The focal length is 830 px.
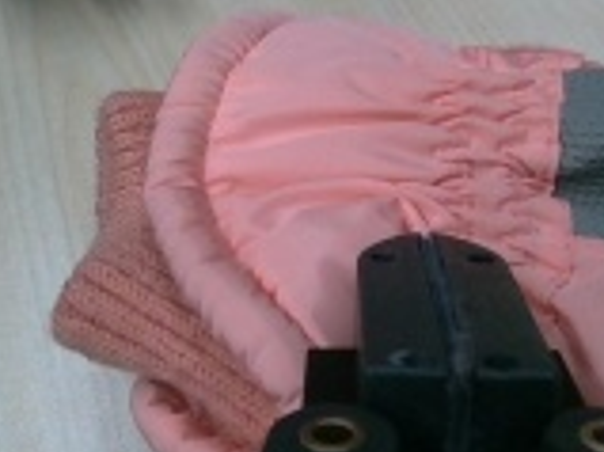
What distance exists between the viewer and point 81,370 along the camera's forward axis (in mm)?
164

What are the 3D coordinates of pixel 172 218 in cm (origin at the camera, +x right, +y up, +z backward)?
(-1.5, 0.1, -9.8)

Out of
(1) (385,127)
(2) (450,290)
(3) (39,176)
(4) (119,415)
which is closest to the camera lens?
(2) (450,290)

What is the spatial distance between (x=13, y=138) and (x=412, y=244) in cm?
13.1

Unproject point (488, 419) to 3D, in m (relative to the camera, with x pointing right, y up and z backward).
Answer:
(0.017, -0.017, -0.073)

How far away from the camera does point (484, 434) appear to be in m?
0.073

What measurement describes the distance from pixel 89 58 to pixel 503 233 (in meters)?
0.136

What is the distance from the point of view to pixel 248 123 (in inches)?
4.43

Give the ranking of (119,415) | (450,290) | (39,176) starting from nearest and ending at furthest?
(450,290) → (119,415) → (39,176)

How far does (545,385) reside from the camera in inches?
2.84

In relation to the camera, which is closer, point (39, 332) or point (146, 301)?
point (146, 301)

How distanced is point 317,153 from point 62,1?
5.26 inches

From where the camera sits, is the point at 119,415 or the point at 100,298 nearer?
the point at 100,298

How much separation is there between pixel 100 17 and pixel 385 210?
134 millimetres

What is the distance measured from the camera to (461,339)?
7.7cm

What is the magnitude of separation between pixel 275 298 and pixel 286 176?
0.020 meters

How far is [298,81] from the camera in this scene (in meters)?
0.118

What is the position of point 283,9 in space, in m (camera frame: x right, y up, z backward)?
(-0.004, 0.052, -0.199)

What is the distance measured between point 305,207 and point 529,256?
2.7cm

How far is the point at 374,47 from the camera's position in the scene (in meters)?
0.124

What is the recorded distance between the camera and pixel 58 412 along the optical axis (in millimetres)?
161

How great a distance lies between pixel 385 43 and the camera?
125 millimetres
